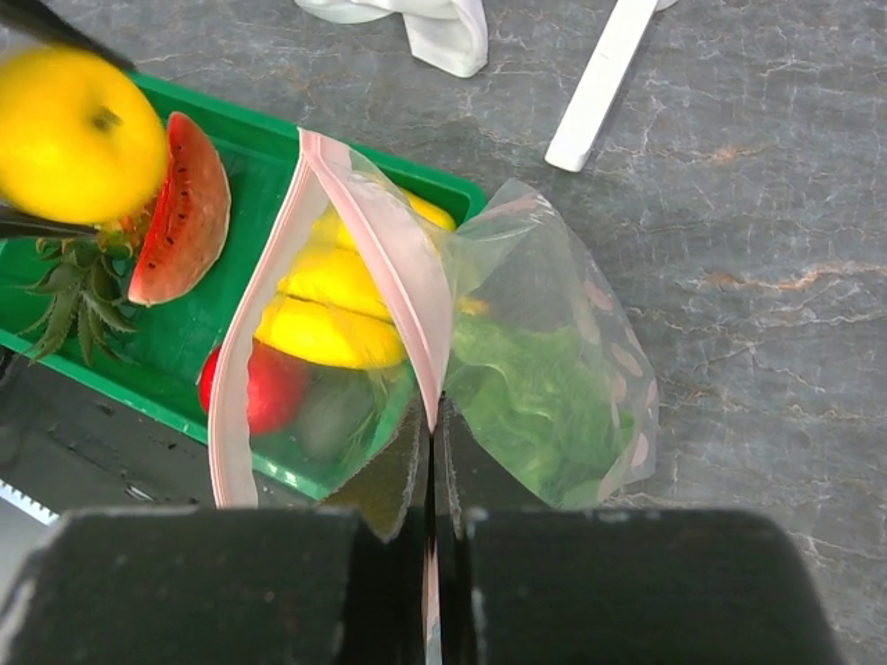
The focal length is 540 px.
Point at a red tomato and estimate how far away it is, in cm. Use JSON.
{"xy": [279, 374], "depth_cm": 37.9}
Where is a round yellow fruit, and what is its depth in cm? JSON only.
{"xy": [81, 132], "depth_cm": 23.8}
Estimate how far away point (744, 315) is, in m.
0.401
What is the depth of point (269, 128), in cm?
41.1
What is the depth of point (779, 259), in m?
0.402
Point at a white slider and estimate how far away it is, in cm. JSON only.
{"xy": [568, 153], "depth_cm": 41.5}
